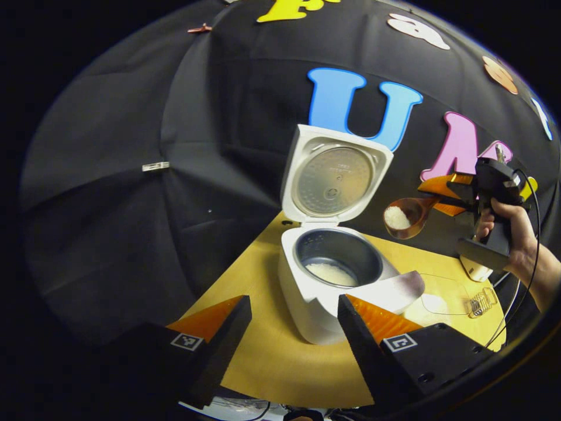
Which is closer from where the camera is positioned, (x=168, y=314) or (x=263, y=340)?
(x=263, y=340)

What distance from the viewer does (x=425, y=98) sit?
32.2 cm

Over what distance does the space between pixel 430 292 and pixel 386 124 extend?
61.7cm

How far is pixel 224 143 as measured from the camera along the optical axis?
639mm

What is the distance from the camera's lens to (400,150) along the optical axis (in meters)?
0.459

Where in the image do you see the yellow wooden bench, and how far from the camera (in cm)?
(267,351), 26.9 cm

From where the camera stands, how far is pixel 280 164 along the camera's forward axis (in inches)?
25.00

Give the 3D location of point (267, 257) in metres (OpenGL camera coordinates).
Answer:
(-0.040, -0.161, -0.550)

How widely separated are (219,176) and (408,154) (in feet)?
2.205

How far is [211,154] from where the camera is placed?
2.121 ft

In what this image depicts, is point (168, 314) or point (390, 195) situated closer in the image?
point (390, 195)

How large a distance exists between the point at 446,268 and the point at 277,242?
751 millimetres

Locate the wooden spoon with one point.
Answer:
[406, 218]

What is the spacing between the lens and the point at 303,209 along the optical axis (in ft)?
1.440

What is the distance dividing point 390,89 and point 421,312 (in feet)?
2.383

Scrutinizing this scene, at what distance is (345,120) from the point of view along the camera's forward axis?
466 mm

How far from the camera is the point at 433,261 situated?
0.589 m

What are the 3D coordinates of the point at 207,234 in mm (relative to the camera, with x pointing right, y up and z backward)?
(-329, -120, -787)

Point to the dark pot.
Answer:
(338, 264)

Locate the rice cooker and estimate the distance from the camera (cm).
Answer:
(331, 287), 29.3 cm

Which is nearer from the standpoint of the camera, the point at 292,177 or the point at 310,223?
the point at 292,177
